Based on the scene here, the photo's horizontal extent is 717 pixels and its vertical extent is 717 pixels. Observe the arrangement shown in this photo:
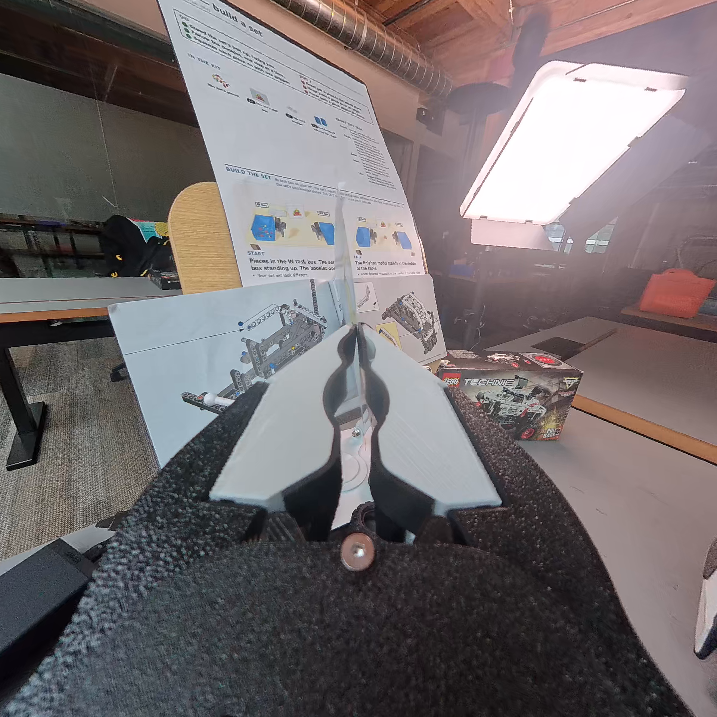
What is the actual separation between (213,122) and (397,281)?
250 mm

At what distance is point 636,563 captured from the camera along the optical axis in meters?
0.353

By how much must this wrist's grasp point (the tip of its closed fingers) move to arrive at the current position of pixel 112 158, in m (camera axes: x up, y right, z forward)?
(1.722, -2.135, 2.460)

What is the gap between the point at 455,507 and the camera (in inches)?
2.48

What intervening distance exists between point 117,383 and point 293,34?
10.593 feet

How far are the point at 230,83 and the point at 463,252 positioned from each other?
347.6cm

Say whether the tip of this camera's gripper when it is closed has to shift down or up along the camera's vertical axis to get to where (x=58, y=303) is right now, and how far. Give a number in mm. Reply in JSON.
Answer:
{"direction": "up", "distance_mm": 201}

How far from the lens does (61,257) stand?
278.9cm

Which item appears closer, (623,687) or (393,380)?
(623,687)

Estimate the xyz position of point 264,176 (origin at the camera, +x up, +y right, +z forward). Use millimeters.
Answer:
(178, -92, 295)

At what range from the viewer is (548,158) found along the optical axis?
0.502 meters

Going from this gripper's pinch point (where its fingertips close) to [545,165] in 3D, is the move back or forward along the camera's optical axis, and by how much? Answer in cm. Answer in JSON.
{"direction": "forward", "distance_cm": 36.3}

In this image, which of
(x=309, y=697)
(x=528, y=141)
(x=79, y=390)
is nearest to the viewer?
(x=309, y=697)

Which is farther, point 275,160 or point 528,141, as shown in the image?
point 528,141

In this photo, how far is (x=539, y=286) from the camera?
3841mm

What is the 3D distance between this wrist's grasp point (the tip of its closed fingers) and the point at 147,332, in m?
0.171

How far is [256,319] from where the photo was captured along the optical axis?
267 mm

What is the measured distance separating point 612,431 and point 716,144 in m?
4.982

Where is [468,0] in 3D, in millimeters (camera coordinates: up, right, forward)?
(3326, 1022, 2795)

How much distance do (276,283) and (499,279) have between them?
3467mm

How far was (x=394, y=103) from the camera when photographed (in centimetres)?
358.6

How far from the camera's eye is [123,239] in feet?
6.421

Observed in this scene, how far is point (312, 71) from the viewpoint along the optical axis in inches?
15.13

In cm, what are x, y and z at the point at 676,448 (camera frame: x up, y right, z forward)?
(-17.3, 61.3, 57.9)

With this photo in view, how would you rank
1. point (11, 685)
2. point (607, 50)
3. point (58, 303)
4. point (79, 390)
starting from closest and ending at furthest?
point (11, 685) < point (58, 303) < point (79, 390) < point (607, 50)

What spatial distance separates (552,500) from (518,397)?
510mm

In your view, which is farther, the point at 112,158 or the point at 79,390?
the point at 112,158
